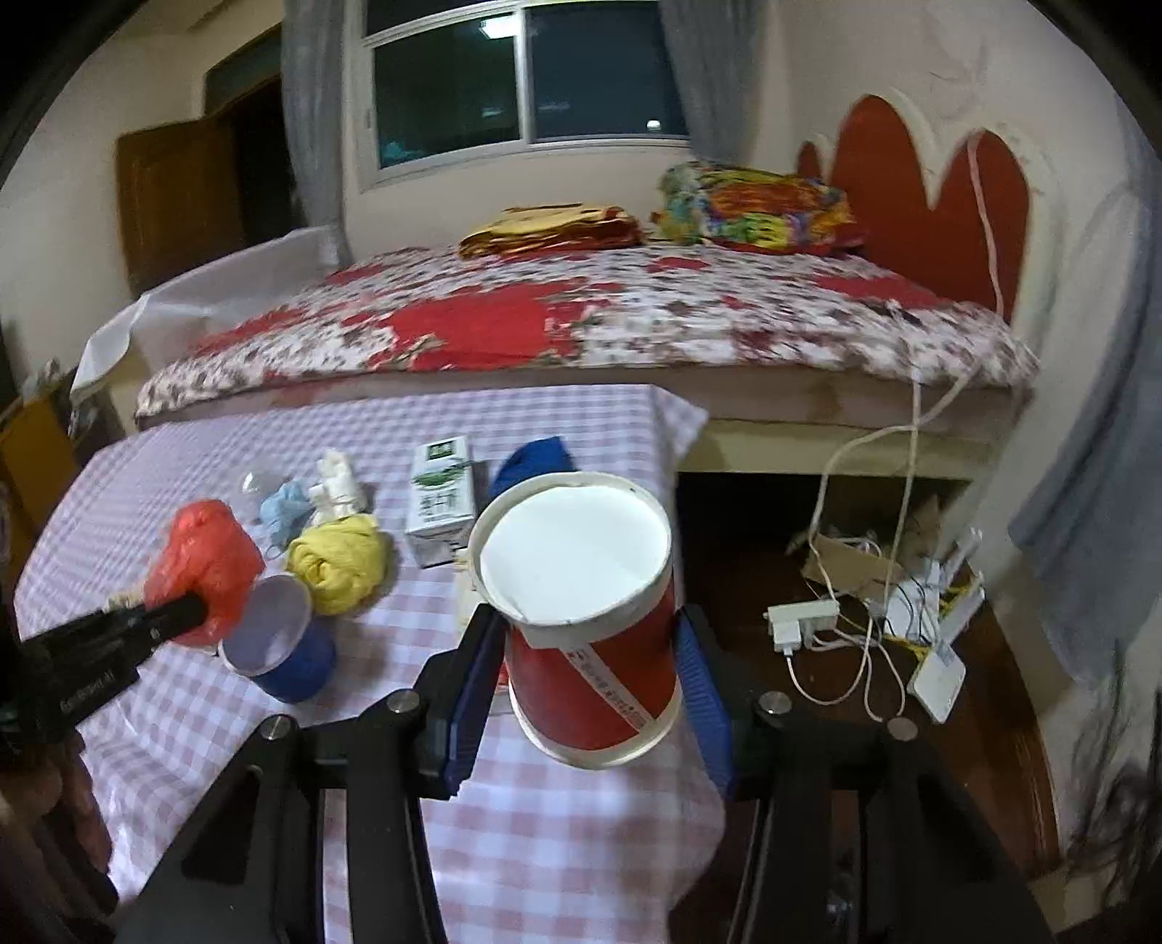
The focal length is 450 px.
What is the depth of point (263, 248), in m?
1.103
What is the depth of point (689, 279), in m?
0.708
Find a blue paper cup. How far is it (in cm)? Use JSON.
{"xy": [276, 664], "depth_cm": 20.8}
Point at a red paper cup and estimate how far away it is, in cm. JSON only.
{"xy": [579, 565], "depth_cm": 10.7}
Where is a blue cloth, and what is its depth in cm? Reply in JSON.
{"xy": [542, 457], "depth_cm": 34.4}
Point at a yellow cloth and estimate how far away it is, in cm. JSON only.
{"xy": [340, 558], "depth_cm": 28.3}
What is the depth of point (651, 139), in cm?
153.7
